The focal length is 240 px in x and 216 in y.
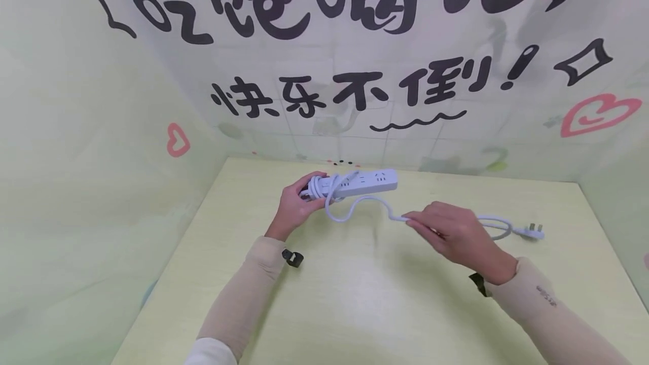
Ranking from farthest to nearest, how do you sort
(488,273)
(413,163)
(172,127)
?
(413,163) > (172,127) > (488,273)

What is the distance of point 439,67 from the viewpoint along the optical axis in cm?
42.5

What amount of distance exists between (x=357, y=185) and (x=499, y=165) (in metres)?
0.423

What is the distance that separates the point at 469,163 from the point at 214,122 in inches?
26.57

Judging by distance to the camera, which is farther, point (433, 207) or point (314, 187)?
point (314, 187)

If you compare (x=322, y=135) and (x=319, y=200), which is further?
(x=322, y=135)

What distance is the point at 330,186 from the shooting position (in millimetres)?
464

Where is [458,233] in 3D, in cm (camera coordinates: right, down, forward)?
(16.5, 7.8, 31.9)

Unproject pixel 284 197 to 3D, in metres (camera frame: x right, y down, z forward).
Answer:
(-0.097, 0.036, 0.478)

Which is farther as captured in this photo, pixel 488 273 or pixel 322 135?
pixel 322 135

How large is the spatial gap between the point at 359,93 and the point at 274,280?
0.428 meters

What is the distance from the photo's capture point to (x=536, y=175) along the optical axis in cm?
62.9

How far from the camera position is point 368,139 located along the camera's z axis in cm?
61.4

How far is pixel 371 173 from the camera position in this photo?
0.487m

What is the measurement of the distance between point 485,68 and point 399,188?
35.2 centimetres

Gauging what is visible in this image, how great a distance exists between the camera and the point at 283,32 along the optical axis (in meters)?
0.397

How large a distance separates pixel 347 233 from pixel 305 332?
23.9cm

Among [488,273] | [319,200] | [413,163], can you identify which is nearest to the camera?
[488,273]

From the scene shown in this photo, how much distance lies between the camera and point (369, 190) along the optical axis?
0.475 meters

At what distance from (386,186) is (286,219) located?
203 millimetres

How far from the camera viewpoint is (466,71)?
0.437m

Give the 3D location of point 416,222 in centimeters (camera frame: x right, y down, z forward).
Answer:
(12.4, 7.0, 36.2)

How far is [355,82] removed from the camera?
1.540 feet
